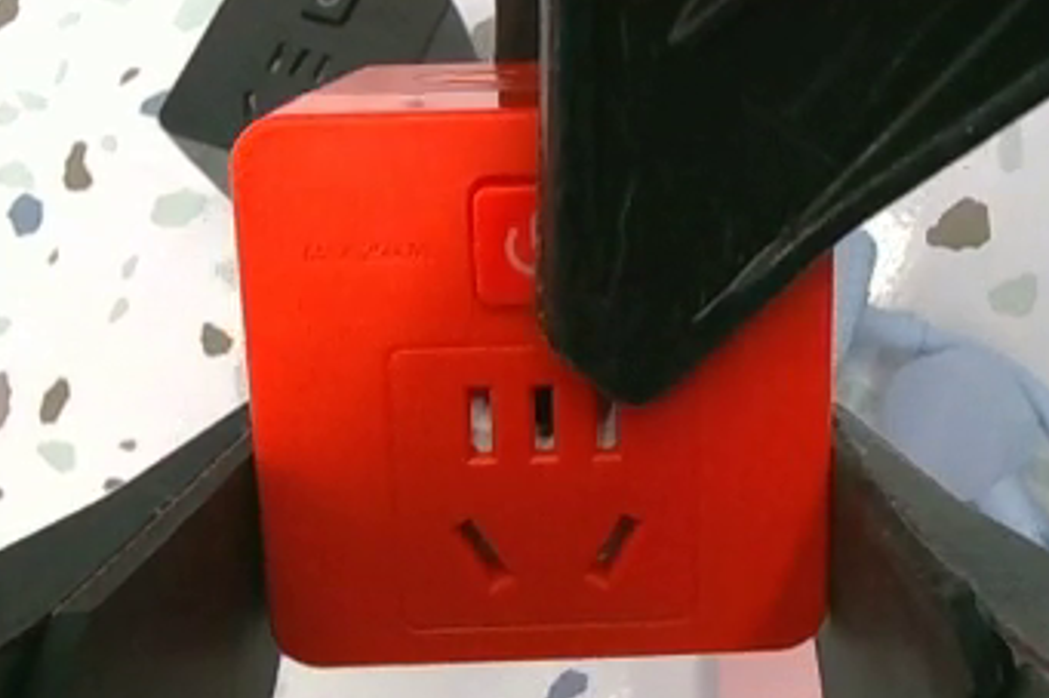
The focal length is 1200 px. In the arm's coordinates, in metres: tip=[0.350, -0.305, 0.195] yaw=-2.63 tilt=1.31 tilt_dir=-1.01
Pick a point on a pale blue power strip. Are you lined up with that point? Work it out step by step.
Pale blue power strip: pixel (961, 410)
Where the gripper would land, going straight down: (550, 425)
Offset right in the image ~ 0.069 m
Offset up in the image ~ 0.049 m
Image right, in the arm's axes = (cos(yaw), sin(yaw)) = (cos(-2.63), sin(-2.63)) = (-0.872, -0.490)
Image up, in the arm's axes = (-sin(yaw), cos(yaw)) = (0.490, -0.872)
Move = offset right * image right + offset up * image up = 0.069 * (-0.872, -0.490) + 0.049 * (0.490, -0.872) = (-0.036, -0.077) m
New position = tip + move = (0.350, -0.305) + (-0.036, -0.077) = (0.314, -0.382) m
Distance to move = sqrt((-0.036)**2 + (-0.077)**2) = 0.085 m
Lined up (within 0.02 m)? 0.085 >= 0.02, so no
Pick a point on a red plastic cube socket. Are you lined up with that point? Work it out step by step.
Red plastic cube socket: pixel (462, 508)
Where the gripper would land, going straight down: (550, 425)
Offset right in the image ~ -0.004 m
Offset up in the image ~ -0.015 m
Image right, in the arm's axes = (cos(yaw), sin(yaw)) = (cos(-2.63), sin(-2.63)) = (-0.872, -0.490)
Image up, in the arm's axes = (-sin(yaw), cos(yaw)) = (0.490, -0.872)
Move = offset right * image right + offset up * image up = -0.004 * (-0.872, -0.490) + (-0.015) * (0.490, -0.872) = (-0.004, 0.015) m
New position = tip + move = (0.350, -0.305) + (-0.004, 0.015) = (0.346, -0.290) m
Distance to move = sqrt((-0.004)**2 + 0.015**2) = 0.016 m
Lined up (within 0.02 m)? 0.016 < 0.02, so yes
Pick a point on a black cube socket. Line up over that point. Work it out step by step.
Black cube socket: pixel (299, 19)
Where the gripper would land, going straight down: (550, 425)
Offset right in the image ~ -0.087 m
Offset up in the image ~ 0.136 m
Image right, in the arm's axes = (cos(yaw), sin(yaw)) = (cos(-2.63), sin(-2.63)) = (-0.872, -0.490)
Image up, in the arm's axes = (-sin(yaw), cos(yaw)) = (0.490, -0.872)
Move = offset right * image right + offset up * image up = -0.087 * (-0.872, -0.490) + 0.136 * (0.490, -0.872) = (0.143, -0.076) m
New position = tip + move = (0.350, -0.305) + (0.143, -0.076) = (0.493, -0.381) m
Distance to move = sqrt(0.143**2 + (-0.076)**2) = 0.162 m
Lined up before the move (within 0.02 m)? 0.162 >= 0.02, so no
